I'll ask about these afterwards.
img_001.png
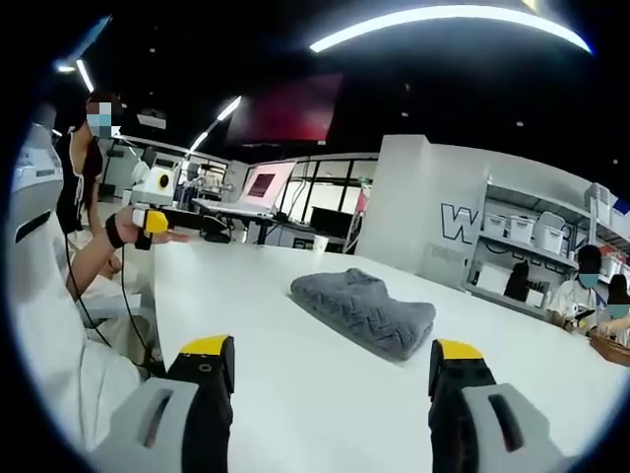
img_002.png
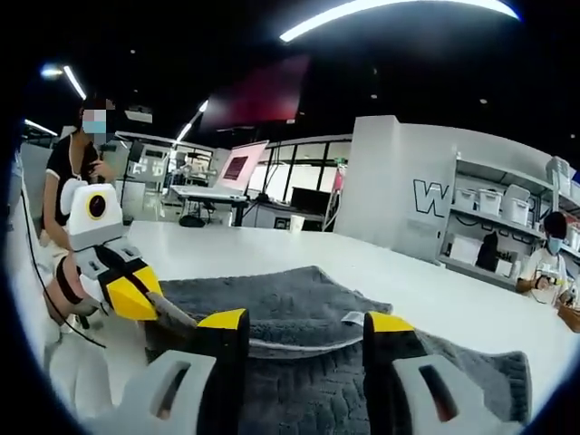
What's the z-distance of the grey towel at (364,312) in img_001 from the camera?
Roughly 290 mm from the viewpoint.
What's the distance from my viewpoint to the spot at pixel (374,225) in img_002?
I'd estimate 2573 mm.
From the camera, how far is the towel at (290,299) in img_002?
About 277 mm from the camera.
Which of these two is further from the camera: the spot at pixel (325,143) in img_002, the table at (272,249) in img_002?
The spot at pixel (325,143) in img_002 is farther.
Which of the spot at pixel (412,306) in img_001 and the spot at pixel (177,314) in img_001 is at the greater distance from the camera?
The spot at pixel (412,306) in img_001, I'd say.
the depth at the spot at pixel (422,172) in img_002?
It's roughly 2281 mm from the lens.
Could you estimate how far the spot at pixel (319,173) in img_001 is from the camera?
Depth: 4730 mm.
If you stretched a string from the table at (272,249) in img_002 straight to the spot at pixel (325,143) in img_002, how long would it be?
I get 4073 mm.
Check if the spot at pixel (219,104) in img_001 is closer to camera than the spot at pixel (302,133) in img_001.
Nope.
